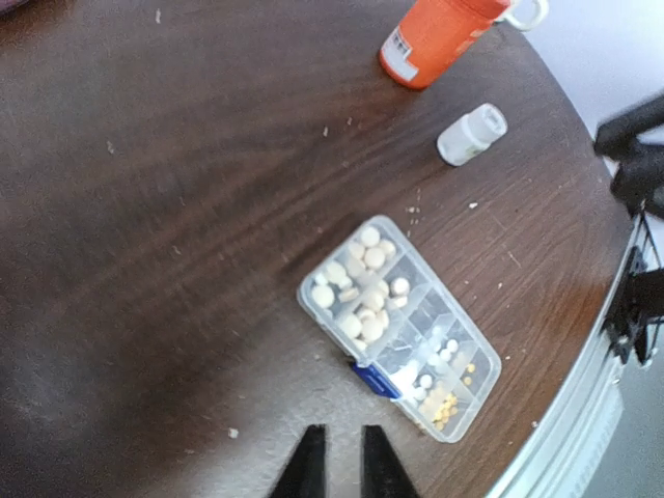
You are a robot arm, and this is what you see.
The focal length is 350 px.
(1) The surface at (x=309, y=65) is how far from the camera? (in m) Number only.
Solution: 0.222
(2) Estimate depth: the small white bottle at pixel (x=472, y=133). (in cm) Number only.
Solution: 22.2
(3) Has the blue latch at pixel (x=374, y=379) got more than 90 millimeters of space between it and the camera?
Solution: Yes.
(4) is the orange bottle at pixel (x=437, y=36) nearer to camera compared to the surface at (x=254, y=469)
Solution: No.
